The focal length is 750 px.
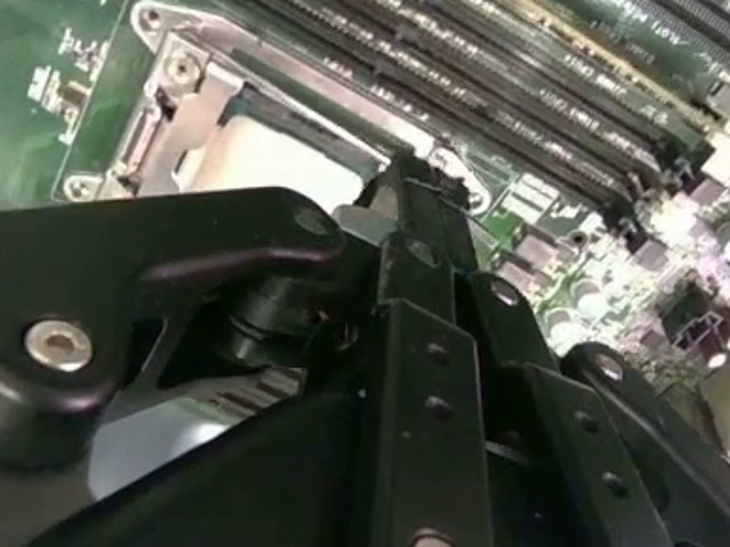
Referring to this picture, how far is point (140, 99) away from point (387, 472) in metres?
0.145

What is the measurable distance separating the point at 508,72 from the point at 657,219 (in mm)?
51

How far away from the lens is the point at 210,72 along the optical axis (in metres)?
0.179

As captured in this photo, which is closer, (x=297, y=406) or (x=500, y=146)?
(x=297, y=406)

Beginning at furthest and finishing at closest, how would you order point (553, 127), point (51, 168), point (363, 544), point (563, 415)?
point (51, 168)
point (553, 127)
point (563, 415)
point (363, 544)

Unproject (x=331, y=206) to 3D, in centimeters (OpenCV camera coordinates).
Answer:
(-0.9, -1.8, 19.7)

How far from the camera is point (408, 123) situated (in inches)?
7.45

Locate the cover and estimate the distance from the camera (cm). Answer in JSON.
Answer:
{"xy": [195, 106], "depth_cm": 18.5}

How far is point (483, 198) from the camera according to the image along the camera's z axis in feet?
0.658

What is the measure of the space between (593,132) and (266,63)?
8.3 centimetres

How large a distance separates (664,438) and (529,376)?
0.076 ft

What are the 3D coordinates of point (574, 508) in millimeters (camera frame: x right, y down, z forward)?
(22, 24, 79)

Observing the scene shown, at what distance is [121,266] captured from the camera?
3.26 inches

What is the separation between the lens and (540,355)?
11.2cm

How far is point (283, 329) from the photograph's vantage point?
0.359 feet

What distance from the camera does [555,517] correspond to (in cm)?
8.2

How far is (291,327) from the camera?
4.33 inches

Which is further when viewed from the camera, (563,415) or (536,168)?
(536,168)
